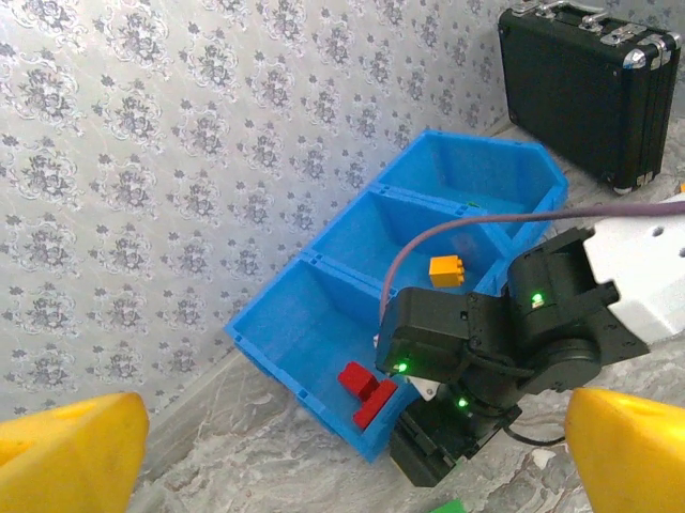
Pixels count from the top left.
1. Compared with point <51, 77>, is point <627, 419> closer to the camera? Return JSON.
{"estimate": true}
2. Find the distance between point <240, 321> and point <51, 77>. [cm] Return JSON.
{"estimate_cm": 34.3}
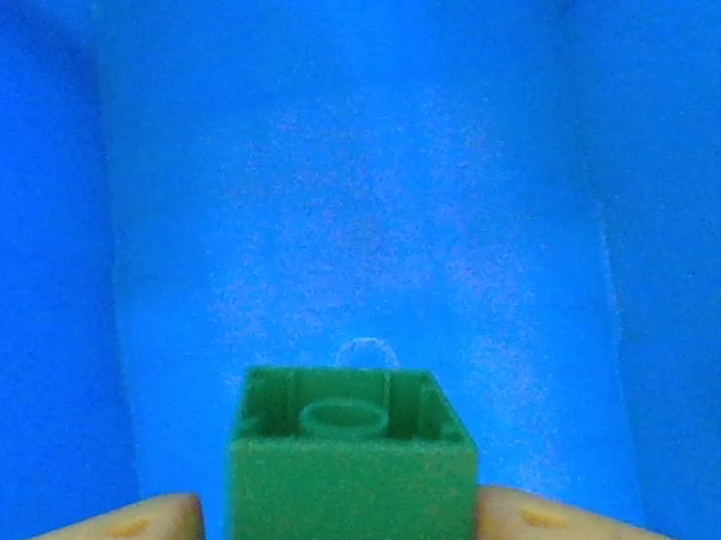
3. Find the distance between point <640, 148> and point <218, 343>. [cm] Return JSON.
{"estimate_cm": 11.0}
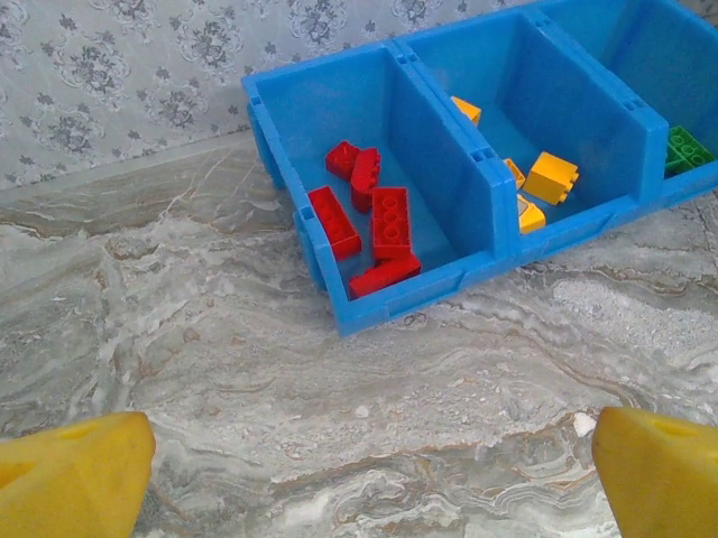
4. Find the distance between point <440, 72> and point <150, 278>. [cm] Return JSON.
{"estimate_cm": 36.5}
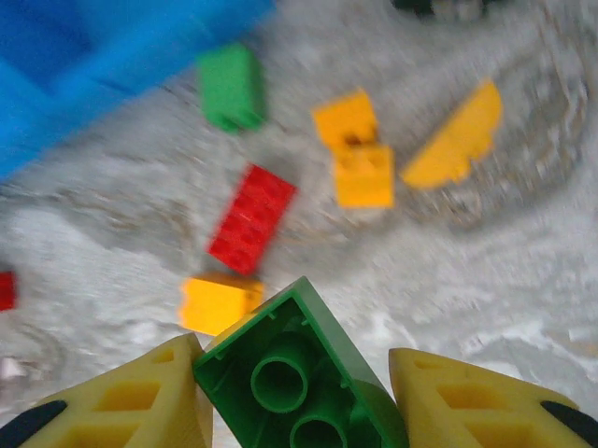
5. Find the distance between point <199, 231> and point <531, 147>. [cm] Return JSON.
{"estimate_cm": 21.2}
